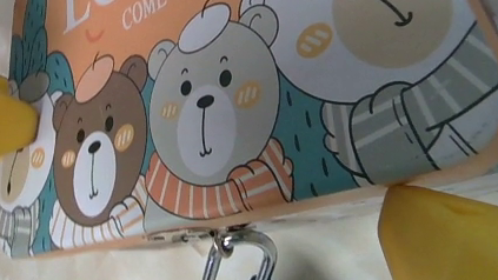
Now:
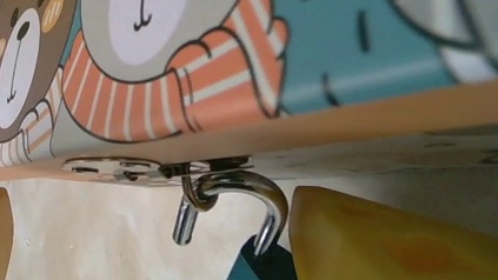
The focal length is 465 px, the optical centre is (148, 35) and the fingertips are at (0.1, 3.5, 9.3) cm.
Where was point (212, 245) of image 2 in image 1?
out of view
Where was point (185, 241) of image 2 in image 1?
out of view
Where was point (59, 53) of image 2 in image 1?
[138, 165]
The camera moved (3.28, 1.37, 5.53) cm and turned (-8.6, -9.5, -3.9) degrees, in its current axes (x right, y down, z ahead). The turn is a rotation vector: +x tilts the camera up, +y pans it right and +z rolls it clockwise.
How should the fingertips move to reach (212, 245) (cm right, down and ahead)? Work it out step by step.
In image 1: out of view, so can't triangulate
Depth ≈ 13.8 cm
Right of the camera = (x − centre x) × depth ÷ focal length = (212 − 148) × 13.8 ÷ 465 = 1.9 cm
Down from the camera = (y − centre y) × depth ÷ focal length = (245 − 35) × 13.8 ÷ 465 = 6.2 cm
Offset = (right, down, depth) − fingertips = (1.9, 6.2, 13.8) − (0.1, 3.5, 9.3) = (1.8, 2.7, 4.5) cm
Between the fingers? no
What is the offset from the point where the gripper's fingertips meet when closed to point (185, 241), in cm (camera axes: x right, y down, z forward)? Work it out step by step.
In image 1: out of view, so can't triangulate
Depth ≈ 9.9 cm
Right of the camera = (x − centre x) × depth ÷ focal length = (185 − 148) × 9.9 ÷ 465 = 0.8 cm
Down from the camera = (y − centre y) × depth ÷ focal length = (241 − 35) × 9.9 ÷ 465 = 4.4 cm
Offset = (right, down, depth) − fingertips = (0.8, 4.4, 9.9) − (0.1, 3.5, 9.3) = (0.7, 0.9, 0.6) cm
Between the fingers? maybe
